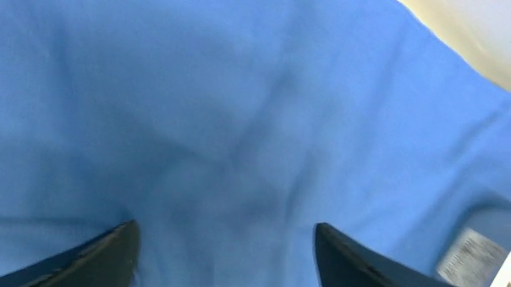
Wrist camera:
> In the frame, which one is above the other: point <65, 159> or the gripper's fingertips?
point <65, 159>
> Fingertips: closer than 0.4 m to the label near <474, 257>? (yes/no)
yes
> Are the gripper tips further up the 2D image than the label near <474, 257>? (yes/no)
yes
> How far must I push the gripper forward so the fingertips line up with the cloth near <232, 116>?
~0.055 m
